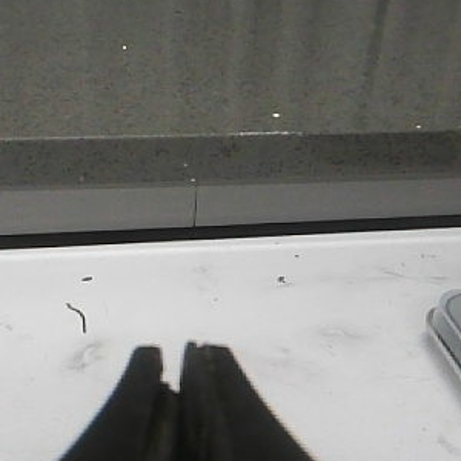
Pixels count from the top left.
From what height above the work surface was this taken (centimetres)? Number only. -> 33.7
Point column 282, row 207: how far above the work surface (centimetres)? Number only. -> 2.5
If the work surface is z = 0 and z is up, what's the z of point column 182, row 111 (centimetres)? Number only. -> 9.5
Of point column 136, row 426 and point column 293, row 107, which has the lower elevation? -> point column 293, row 107
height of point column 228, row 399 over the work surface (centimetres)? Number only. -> 26.5
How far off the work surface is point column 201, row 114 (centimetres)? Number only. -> 9.4
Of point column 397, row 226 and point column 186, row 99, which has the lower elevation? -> point column 397, row 226
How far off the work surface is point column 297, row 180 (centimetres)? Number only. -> 5.0
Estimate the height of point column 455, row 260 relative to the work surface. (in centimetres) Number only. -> 0.0
